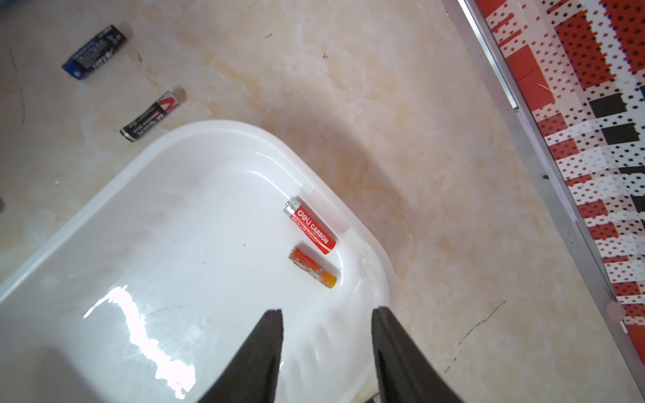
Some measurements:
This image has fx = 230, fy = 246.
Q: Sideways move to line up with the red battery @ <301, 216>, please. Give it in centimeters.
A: 2 to the left
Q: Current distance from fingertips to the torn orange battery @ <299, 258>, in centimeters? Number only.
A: 9
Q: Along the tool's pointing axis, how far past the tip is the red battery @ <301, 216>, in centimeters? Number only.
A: 9
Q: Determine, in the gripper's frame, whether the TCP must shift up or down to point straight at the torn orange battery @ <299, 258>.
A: down
